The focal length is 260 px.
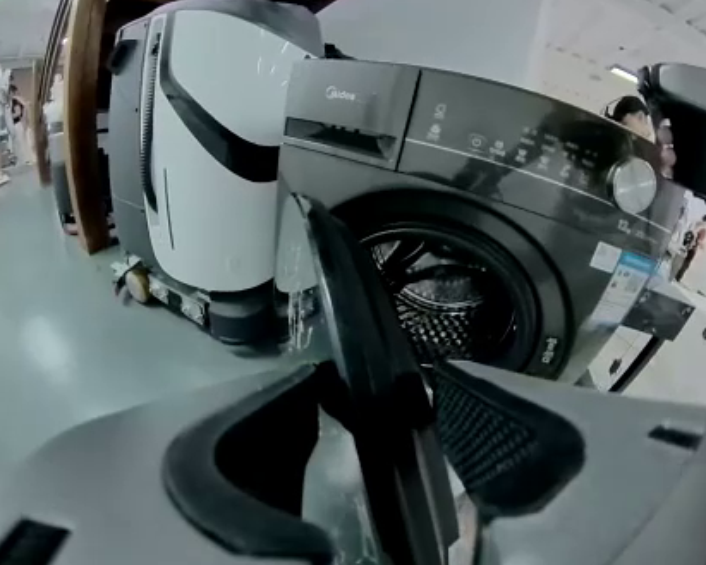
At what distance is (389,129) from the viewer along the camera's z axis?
284mm

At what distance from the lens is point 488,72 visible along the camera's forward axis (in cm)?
116.4

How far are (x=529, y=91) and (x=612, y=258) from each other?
234 mm

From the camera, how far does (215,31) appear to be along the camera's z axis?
0.400 m

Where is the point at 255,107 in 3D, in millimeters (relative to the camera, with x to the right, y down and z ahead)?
(-257, -432, 544)

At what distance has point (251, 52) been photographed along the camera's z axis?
0.455 m

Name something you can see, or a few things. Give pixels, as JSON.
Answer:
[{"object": "door", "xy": [366, 320]}]

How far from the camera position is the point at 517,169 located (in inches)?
9.59

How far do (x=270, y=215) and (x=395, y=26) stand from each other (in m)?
1.603

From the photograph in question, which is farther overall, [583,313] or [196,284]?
[196,284]

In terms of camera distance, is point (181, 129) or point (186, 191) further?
point (186, 191)

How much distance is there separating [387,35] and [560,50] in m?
3.397

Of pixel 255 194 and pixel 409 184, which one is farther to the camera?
pixel 255 194

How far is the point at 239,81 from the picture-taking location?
1.601 feet

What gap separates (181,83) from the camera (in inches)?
18.33

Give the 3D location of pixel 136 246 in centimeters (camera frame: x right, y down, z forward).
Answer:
(-77.3, -10.2, 78.1)

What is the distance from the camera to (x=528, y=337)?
35.0cm

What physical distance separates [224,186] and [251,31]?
0.391 metres
